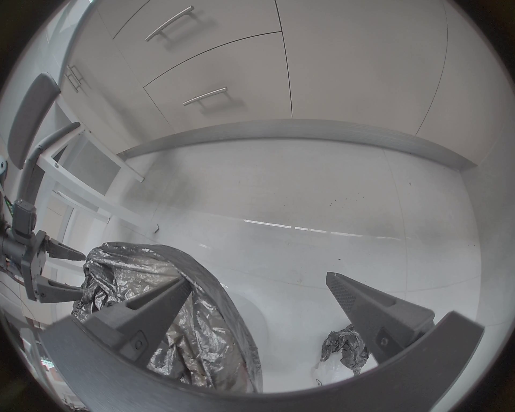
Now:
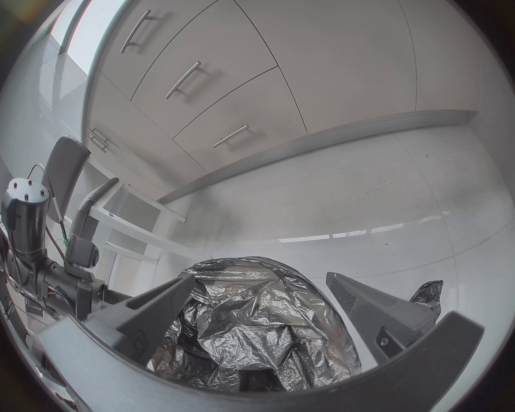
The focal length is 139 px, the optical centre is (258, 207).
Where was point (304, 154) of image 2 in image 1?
[283, 139]
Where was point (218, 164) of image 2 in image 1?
[187, 125]
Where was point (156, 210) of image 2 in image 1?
[115, 164]
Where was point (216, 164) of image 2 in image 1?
[185, 124]
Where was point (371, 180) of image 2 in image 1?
[344, 187]
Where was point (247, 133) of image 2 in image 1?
[225, 99]
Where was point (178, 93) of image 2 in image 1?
[161, 37]
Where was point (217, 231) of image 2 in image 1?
[170, 199]
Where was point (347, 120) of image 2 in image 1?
[339, 117]
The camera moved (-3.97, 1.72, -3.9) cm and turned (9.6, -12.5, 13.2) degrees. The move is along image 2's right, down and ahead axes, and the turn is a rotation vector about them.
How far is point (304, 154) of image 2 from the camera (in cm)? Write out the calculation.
Match in image 1: (283, 139)
Lens distortion: small
Corrected for the turn = (283, 139) rotated by (-9.6, 12.5, -13.2) degrees = (299, 156)
Shift in x = 299 - 304 = -5 px, too small to triangulate
Depth ≈ 52.4 cm
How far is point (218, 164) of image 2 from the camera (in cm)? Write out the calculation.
Match in image 1: (187, 125)
Lens distortion: too large to triangulate
Depth ≈ 56.6 cm
